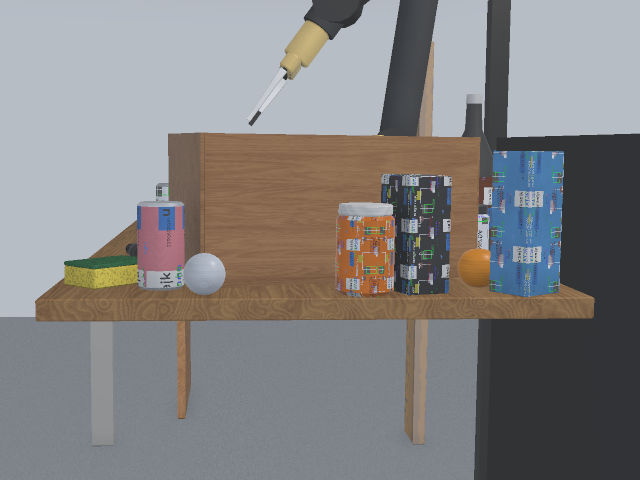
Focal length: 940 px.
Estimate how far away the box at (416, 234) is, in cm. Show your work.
Physical size ~ 16.5 cm
Endpoints: (416, 174), (416, 294)
Size in pixels = 294 - 174 = 120 px
Depth = focal length * physical size / size in pixels = 940 * 16.5 / 120 = 129.2 cm
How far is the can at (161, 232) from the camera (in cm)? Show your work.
Physical size ~ 12.4 cm
Endpoints: (161, 201), (161, 290)
Size in pixels = 290 - 201 = 89 px
Depth = focal length * physical size / size in pixels = 940 * 12.4 / 89 = 131.0 cm
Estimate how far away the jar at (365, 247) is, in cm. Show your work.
Physical size ~ 12.5 cm
Endpoints: (364, 296), (366, 203)
Size in pixels = sqrt((366 - 364)**2 + (296 - 203)**2) = 93 px
Depth = focal length * physical size / size in pixels = 940 * 12.5 / 93 = 126.3 cm
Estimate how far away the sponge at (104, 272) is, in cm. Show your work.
Physical size ~ 10.3 cm
Endpoints: (64, 276), (136, 269)
Size in pixels = sqrt((136 - 64)**2 + (276 - 269)**2) = 72 px
Depth = focal length * physical size / size in pixels = 940 * 10.3 / 72 = 134.5 cm
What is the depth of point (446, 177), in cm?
130.3
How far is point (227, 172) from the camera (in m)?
1.334
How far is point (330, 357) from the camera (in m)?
4.880
